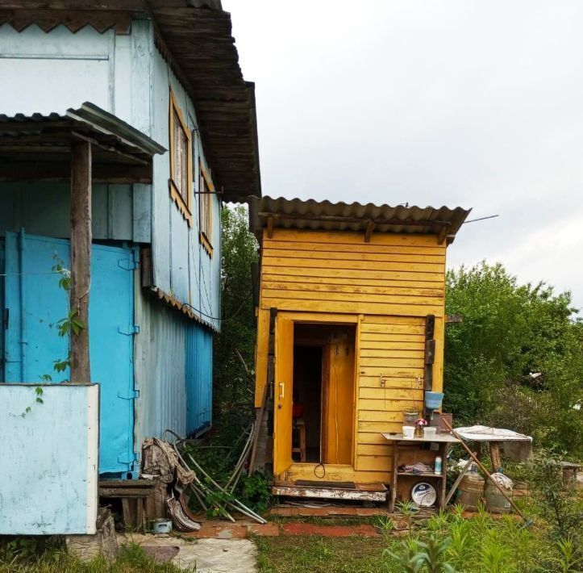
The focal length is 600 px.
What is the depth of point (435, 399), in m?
7.984
